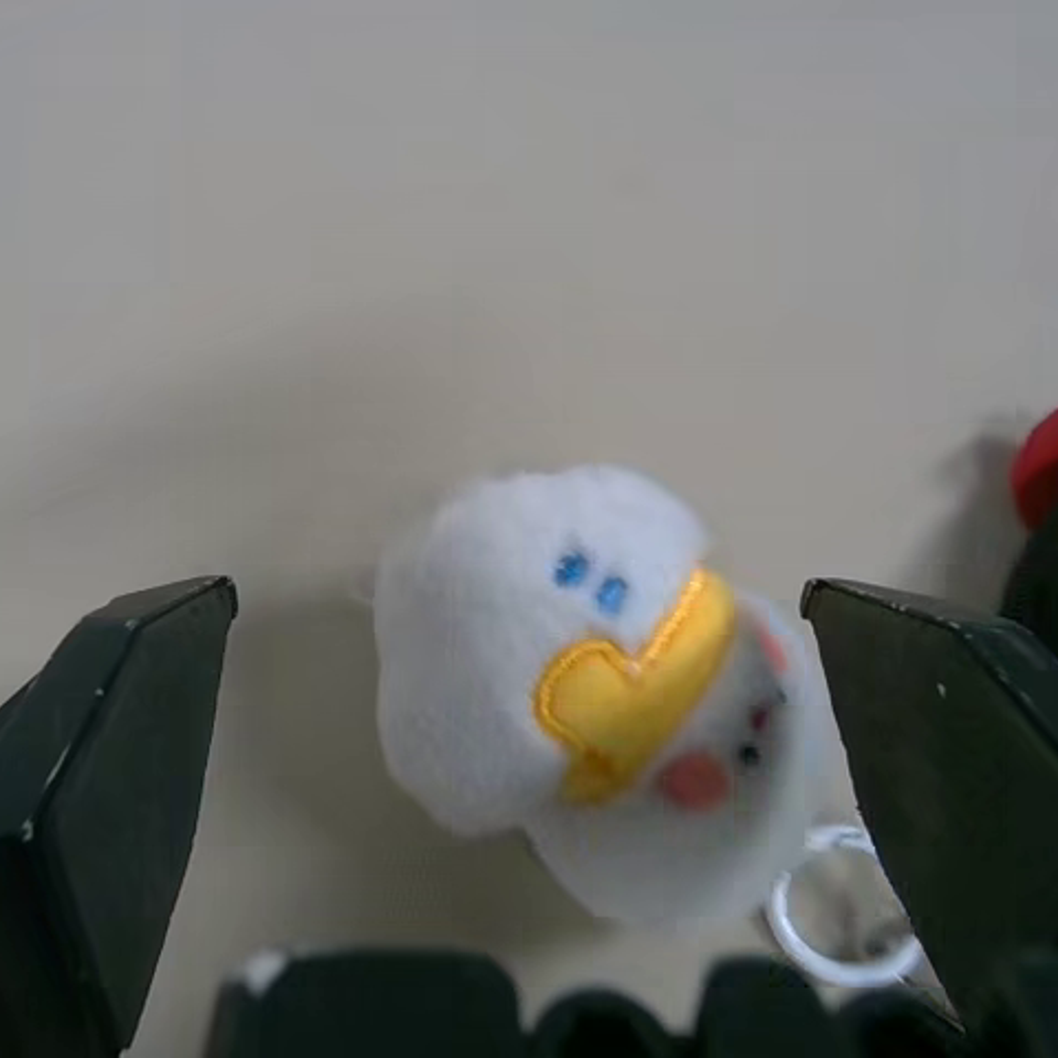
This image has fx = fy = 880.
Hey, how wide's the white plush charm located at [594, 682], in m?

0.064 m

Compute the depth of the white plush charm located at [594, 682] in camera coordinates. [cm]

10.8 cm

